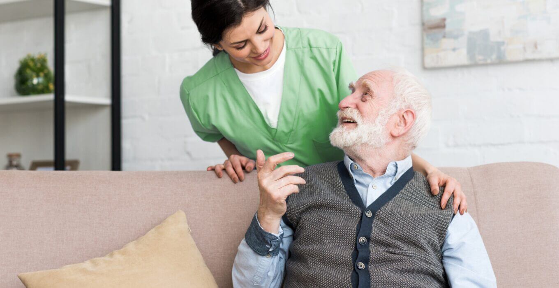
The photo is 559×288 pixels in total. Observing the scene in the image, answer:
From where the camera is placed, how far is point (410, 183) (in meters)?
1.43

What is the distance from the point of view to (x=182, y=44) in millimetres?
2639

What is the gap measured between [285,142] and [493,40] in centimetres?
100

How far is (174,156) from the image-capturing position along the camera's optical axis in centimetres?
266

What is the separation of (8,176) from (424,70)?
1599 mm

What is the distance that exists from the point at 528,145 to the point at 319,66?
98 centimetres

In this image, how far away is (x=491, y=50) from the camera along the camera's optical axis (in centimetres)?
214

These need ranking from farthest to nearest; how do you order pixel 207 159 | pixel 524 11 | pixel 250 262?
1. pixel 207 159
2. pixel 524 11
3. pixel 250 262

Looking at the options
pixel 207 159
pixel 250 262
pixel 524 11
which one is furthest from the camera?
pixel 207 159

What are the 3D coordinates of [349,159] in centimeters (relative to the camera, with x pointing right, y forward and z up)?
(19, 150, -4)

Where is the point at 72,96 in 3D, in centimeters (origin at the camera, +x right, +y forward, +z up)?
(-99, 262, 23)

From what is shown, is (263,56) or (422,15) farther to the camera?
(422,15)

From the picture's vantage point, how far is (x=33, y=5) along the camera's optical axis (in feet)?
9.23

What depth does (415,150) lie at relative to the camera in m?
2.31

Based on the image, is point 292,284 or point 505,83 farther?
point 505,83

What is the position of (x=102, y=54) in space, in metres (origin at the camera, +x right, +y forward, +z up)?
(-0.89, 2.77, 0.45)

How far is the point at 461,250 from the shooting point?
1349 millimetres

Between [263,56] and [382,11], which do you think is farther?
[382,11]

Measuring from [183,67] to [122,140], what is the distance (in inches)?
20.1

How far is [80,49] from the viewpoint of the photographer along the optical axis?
2.77 meters

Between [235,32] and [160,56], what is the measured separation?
1301mm

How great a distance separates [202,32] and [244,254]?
0.62 m

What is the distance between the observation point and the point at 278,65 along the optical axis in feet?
5.60
